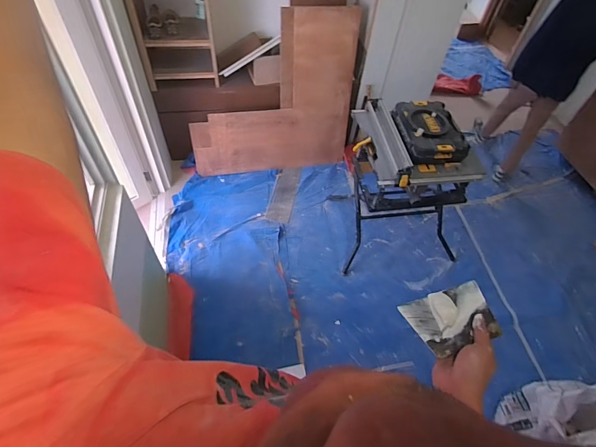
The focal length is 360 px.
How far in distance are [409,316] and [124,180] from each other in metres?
2.389

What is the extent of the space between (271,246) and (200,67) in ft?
4.451

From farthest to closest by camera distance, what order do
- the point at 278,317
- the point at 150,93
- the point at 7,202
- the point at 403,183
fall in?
the point at 150,93 > the point at 278,317 > the point at 403,183 > the point at 7,202

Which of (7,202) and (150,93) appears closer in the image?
(7,202)

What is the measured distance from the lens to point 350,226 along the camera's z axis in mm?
2711

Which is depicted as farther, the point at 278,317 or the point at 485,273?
the point at 485,273

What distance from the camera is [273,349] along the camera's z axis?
2133 mm

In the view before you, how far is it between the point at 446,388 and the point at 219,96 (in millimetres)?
2544

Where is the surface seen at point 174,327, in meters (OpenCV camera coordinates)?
(-0.700, 0.593, 2.091)

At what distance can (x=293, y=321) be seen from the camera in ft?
7.428

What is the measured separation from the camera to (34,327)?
0.593ft

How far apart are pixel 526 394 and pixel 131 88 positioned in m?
2.778

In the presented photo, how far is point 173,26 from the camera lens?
2.301 metres

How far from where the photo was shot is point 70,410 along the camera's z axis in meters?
0.168

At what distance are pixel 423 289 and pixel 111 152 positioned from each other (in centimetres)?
228.2

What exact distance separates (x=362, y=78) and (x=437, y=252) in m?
1.451

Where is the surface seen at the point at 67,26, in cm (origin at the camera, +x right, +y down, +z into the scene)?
(-109.9, -94.3, 171.1)

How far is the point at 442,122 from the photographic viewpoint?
1.952 meters

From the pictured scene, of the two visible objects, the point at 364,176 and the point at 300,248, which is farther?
the point at 300,248

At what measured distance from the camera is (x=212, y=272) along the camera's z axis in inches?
96.67

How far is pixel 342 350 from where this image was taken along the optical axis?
219.4cm

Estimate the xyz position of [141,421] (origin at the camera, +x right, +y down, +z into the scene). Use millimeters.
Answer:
(-81, 102, 192)

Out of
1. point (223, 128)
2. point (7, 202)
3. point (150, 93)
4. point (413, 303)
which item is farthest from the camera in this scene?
point (223, 128)
